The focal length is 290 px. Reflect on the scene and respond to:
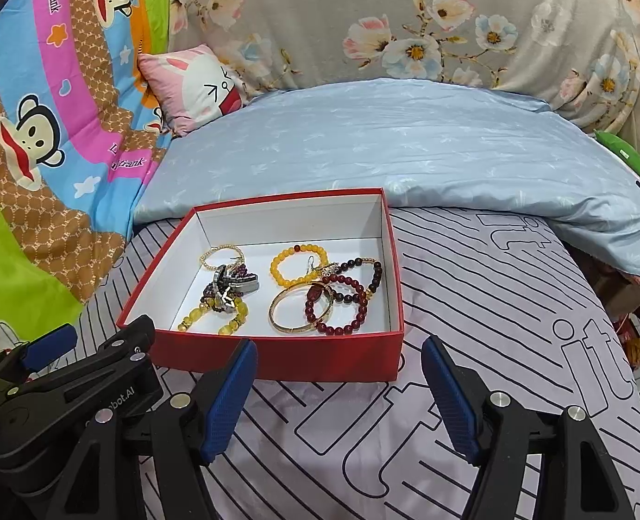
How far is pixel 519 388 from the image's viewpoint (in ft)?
0.56

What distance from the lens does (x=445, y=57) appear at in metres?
0.79

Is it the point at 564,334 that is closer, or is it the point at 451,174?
the point at 564,334

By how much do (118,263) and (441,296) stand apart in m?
0.46

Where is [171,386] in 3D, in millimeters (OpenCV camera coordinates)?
(-138, 113, 219)

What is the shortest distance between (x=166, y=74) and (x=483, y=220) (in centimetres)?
96.9

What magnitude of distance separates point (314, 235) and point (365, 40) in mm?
907

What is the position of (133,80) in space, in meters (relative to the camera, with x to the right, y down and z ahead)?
(-0.593, -0.562, 0.625)

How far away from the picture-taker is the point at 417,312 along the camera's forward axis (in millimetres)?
244

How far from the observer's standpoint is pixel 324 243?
0.34m

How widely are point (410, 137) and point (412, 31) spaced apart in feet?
2.10

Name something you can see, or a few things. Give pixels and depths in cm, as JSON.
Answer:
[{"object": "pink rabbit cushion", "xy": [194, 89], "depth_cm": 76.1}, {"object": "light blue quilt", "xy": [407, 145], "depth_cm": 47.0}, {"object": "box", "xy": [291, 358], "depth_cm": 18.5}]

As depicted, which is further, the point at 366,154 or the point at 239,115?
the point at 239,115

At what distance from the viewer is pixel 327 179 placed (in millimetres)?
392

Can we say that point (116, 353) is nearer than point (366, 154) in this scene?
Yes

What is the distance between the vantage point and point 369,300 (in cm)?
26.4

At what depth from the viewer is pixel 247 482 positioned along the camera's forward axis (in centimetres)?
15.3

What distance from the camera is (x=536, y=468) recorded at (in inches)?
4.61
